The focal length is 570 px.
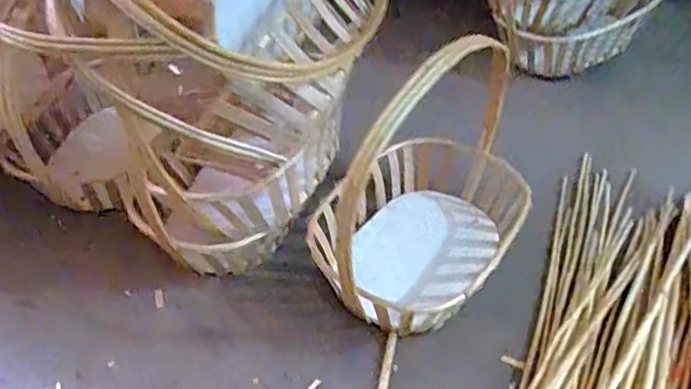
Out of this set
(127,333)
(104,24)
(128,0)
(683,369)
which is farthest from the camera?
(127,333)

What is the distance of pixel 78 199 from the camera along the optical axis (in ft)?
3.502

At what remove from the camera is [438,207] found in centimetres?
106.1

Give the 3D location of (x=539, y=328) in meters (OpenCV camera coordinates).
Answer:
(0.302, 0.208, 0.894)

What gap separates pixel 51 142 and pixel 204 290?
15.31 inches

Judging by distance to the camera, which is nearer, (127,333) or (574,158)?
(127,333)

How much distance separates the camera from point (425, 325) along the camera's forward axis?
2.945 feet

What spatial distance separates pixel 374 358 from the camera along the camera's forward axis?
2.808ft

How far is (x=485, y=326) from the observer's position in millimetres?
907

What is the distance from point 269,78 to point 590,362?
23.51 inches

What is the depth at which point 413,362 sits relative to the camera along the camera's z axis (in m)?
0.866

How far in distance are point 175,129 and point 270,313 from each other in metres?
0.361

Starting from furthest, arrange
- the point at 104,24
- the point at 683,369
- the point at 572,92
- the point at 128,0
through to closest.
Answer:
the point at 572,92
the point at 683,369
the point at 104,24
the point at 128,0

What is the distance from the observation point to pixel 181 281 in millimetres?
963

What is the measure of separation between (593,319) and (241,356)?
53.7 cm

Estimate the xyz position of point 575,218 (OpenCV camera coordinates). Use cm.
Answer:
(42.6, 4.5, 106.4)

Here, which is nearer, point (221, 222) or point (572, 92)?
point (221, 222)

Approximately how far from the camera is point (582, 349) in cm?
83.5

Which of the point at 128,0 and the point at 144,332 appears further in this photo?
the point at 144,332

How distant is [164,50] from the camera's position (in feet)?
2.074

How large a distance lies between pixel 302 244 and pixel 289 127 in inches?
11.87

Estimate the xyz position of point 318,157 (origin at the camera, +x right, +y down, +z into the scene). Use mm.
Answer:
(-44, -60, 939)

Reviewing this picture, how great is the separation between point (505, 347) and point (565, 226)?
288 mm
